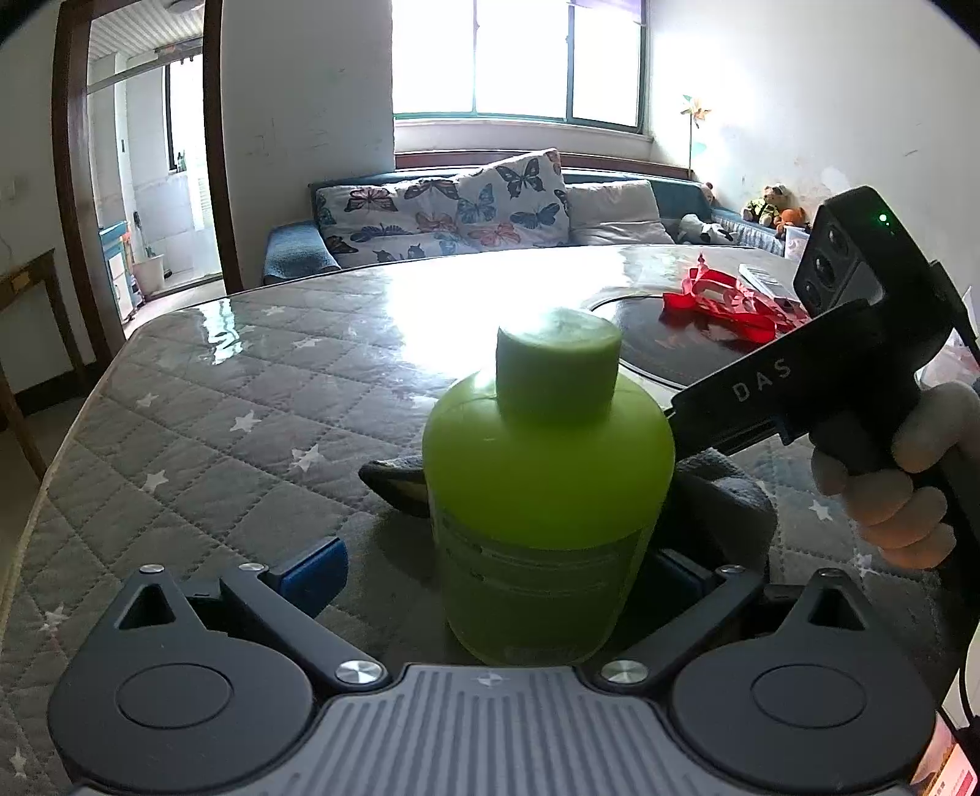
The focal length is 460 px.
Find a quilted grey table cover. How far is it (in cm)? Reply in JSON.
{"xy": [222, 440], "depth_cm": 25.9}
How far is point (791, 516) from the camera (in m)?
0.212
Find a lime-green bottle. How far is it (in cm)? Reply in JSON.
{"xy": [549, 457], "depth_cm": 10.3}
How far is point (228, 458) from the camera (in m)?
0.245
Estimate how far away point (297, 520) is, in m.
0.207
